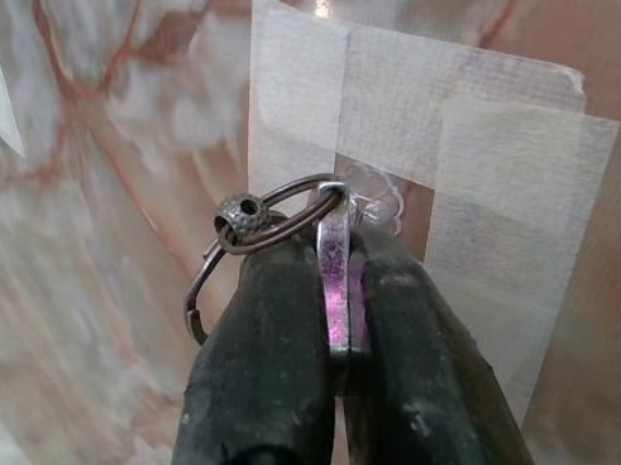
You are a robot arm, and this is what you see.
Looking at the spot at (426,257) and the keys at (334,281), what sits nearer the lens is the keys at (334,281).
